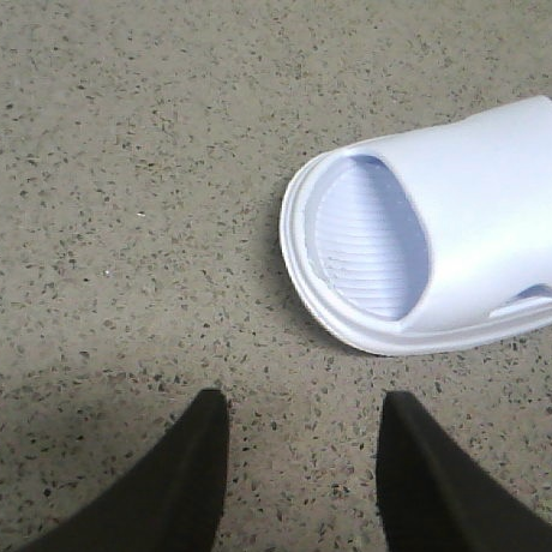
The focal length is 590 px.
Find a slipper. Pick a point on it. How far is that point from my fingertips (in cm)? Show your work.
Where the fingertips would meet: pixel (307, 432), depth ≈ 11.6 cm
Slipper: pixel (496, 225), depth ≈ 22.0 cm
Forward = object depth − fingertip depth = 22.0 − 11.6 = 10.4 cm
Right of the fingertips ≈ 7.0 cm
Down from the fingertips ≈ -4.8 cm
Total distance = √(forward² + right² + down²) = √(10.4² + 7.0² + (-4.8)²) = 13.4 cm
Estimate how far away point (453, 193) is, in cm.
22.1
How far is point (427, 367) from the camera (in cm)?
24.0
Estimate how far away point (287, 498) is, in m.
0.203
